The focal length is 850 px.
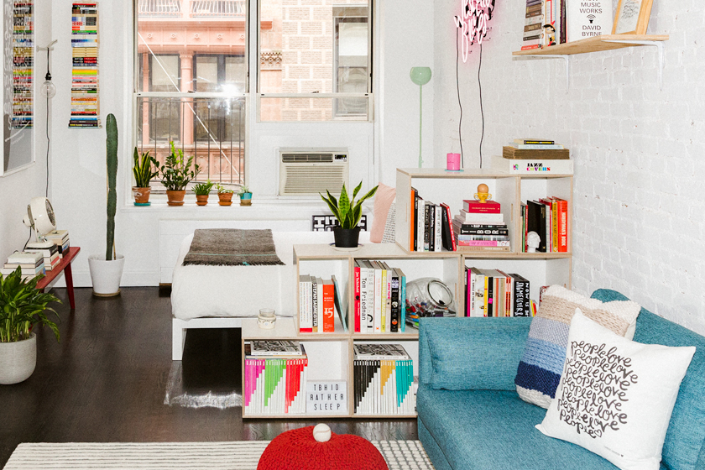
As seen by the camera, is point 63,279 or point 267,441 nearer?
point 267,441

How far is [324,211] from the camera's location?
6.88 metres

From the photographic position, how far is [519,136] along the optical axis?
4.83m

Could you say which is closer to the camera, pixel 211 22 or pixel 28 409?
pixel 28 409

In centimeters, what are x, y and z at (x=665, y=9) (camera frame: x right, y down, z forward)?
(114, -83, 320)

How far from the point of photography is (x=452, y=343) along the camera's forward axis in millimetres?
3168

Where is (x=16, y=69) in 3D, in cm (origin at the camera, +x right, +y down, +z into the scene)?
(-215, -106, 521)

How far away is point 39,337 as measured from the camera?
5.12 meters

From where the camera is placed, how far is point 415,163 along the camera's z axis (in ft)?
22.9

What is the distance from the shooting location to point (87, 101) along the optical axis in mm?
6463

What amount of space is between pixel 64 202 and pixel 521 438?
16.1 ft

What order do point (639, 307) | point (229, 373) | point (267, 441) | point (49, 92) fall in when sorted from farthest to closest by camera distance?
point (49, 92), point (229, 373), point (267, 441), point (639, 307)

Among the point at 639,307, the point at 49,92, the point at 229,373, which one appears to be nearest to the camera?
the point at 639,307

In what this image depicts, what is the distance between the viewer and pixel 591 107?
386 cm

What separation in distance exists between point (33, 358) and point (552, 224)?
266cm

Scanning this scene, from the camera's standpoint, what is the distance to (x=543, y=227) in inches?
158

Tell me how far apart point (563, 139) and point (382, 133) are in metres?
2.90

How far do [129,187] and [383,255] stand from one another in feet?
11.4

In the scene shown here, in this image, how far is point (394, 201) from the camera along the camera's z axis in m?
4.25

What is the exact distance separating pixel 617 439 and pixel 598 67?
1.85m

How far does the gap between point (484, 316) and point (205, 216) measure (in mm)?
3406

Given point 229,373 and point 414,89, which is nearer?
point 229,373

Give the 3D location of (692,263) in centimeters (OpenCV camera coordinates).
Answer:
(117, 10, 307)
